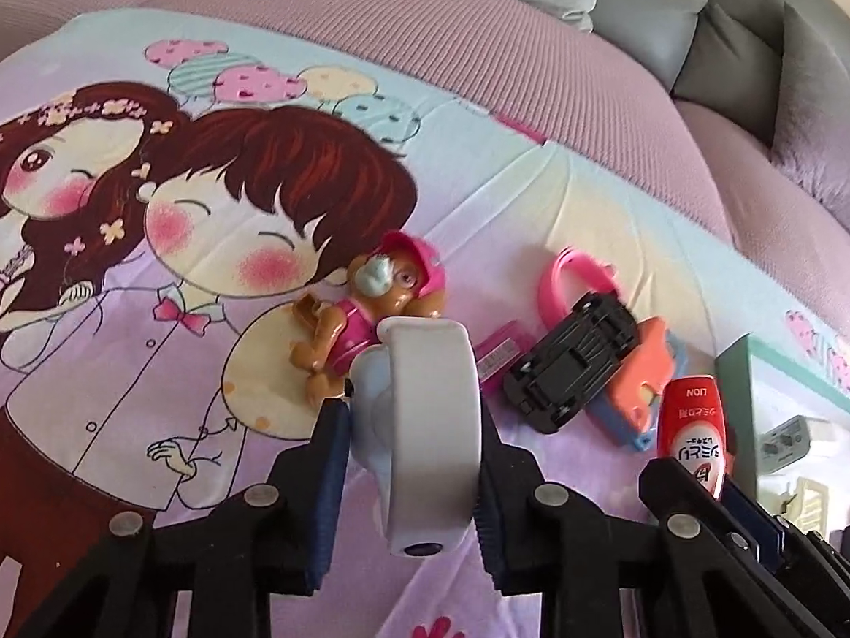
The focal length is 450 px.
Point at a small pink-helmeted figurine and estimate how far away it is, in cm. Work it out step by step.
Position in the image: (399, 278)
Opposite edges: (296, 367), (436, 253)
Apparent span = √((436 − 296)² + (367 − 253)²) = 181 px
Real span ≈ 7.0 cm
Distance from the camera = focal length × real span / apparent span = 450 × 7.0 / 181 = 17.4 cm
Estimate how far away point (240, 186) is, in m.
0.213
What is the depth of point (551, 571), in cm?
6.4
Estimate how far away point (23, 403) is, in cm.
12.7
